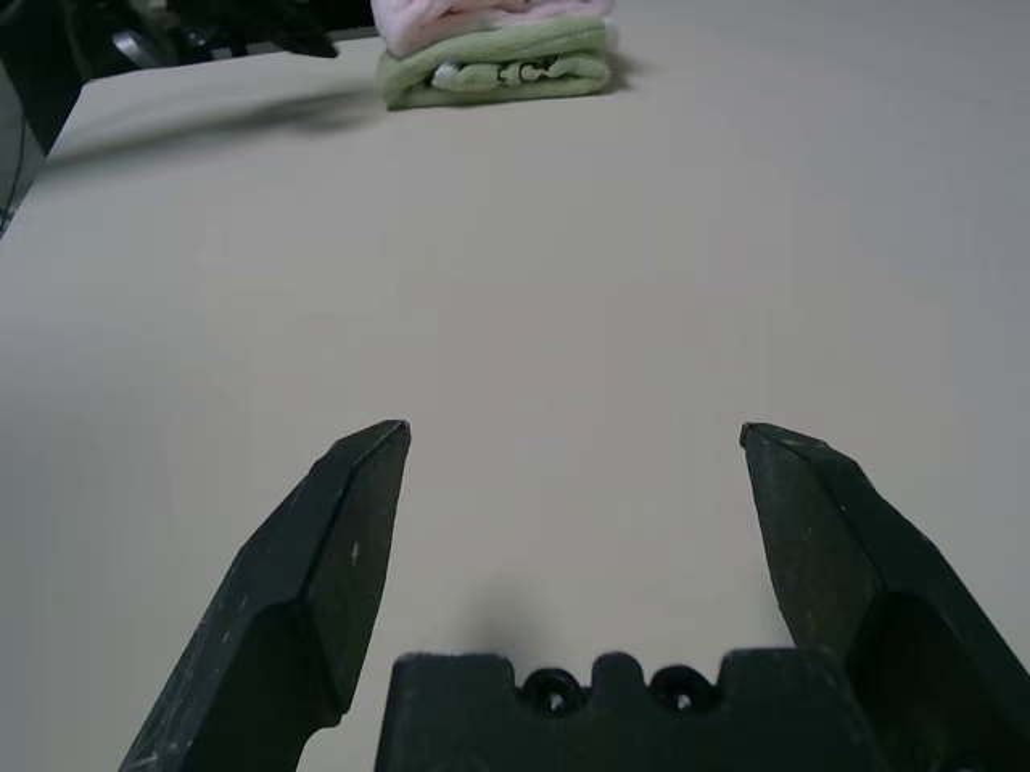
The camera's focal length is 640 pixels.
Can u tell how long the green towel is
~0.166 m
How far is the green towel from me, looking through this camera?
~0.455 m
